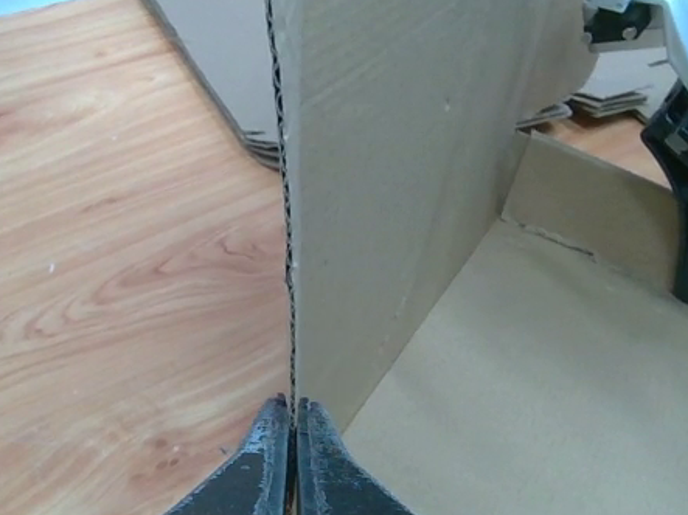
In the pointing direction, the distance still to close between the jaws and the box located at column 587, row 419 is 9 centimeters.
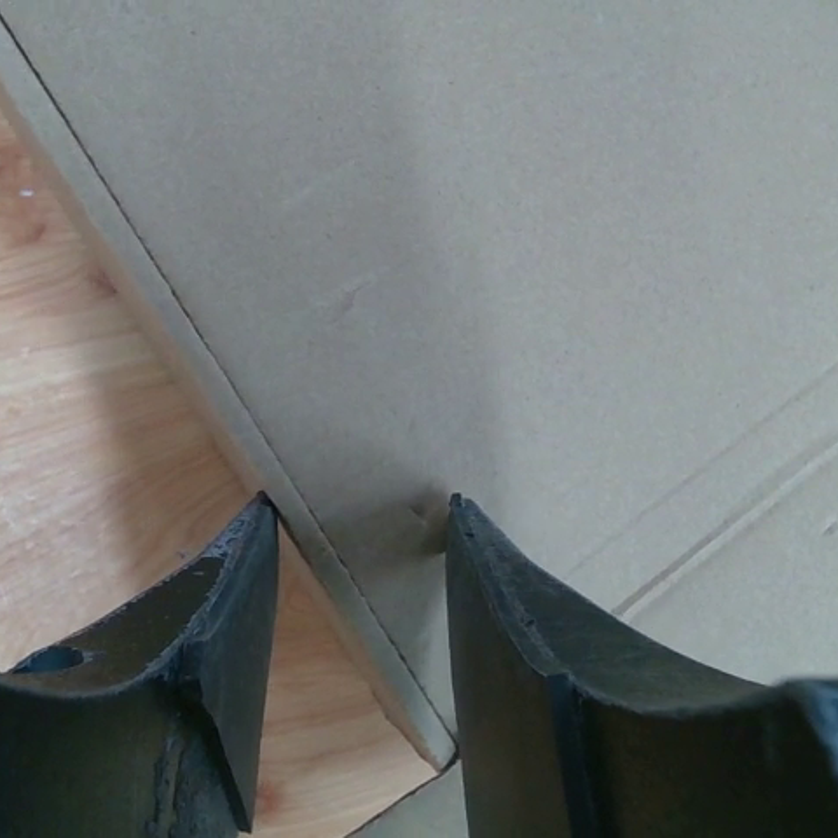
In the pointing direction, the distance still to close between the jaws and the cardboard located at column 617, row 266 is 5 centimeters.
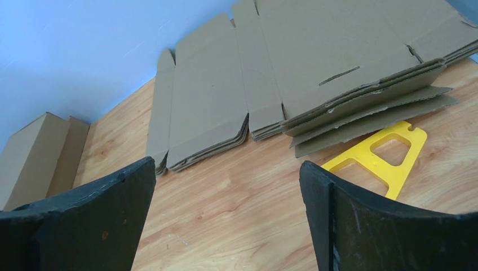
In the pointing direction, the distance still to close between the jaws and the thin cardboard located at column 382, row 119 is 10 centimeters.
